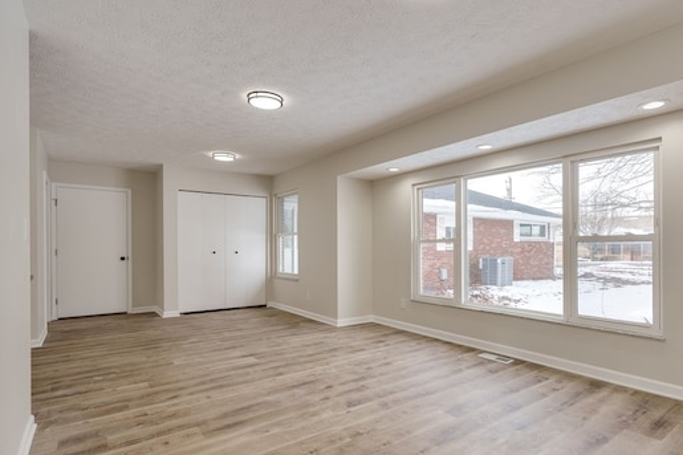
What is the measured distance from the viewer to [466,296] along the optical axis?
14.7 feet

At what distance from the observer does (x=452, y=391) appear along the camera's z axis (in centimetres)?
294

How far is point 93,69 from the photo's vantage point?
10.1 feet

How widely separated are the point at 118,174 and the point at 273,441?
19.8ft

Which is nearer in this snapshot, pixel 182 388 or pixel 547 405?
pixel 547 405

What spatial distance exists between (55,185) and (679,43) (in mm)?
7638

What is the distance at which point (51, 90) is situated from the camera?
3510 millimetres

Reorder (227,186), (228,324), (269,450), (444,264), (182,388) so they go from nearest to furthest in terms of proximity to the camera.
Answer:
(269,450), (182,388), (444,264), (228,324), (227,186)

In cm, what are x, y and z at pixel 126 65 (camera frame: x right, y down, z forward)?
(-156, -118, 300)

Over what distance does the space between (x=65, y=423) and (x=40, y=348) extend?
2.49m

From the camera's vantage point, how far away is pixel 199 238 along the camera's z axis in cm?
682

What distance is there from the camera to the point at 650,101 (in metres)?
2.54

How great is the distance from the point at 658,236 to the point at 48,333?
687cm

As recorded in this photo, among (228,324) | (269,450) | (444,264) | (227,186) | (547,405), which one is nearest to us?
(269,450)

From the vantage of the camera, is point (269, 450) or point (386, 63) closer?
point (269, 450)

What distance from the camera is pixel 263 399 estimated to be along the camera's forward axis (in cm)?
291

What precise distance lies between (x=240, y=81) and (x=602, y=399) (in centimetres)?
373

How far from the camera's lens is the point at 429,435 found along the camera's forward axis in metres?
2.28

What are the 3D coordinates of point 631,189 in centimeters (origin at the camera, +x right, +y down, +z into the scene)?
(244, -32, 304)

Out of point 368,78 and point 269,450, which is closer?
point 269,450

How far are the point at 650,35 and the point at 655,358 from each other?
7.70 feet

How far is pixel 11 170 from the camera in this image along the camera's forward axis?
6.25 ft

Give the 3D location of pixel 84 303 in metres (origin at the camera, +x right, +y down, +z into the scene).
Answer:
(-4.11, 1.23, 6.52)
